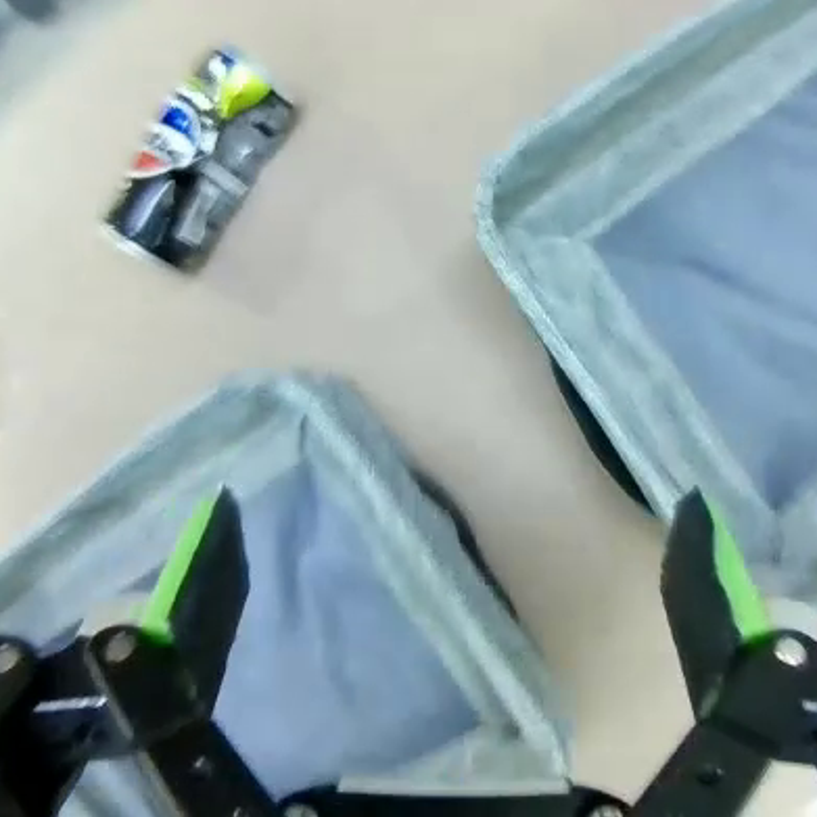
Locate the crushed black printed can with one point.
x=201, y=151
